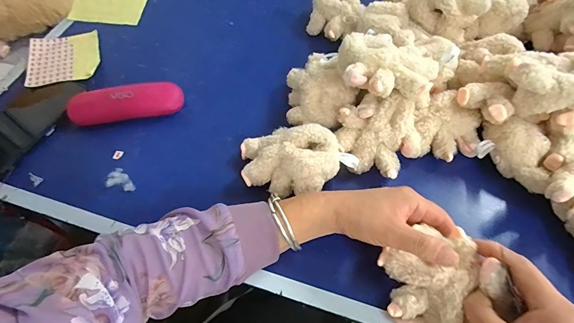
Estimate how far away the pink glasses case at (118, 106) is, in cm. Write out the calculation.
Endpoints: (66, 111), (184, 94)
Actual size ≈ 17.0 cm
Apparent size = √((184 − 66)² + (111 − 94)²) = 119 px
Focal length ≈ 310 px
Depth = focal length × actual size / apparent size = 310 × 17.0 / 119 = 44.3 cm
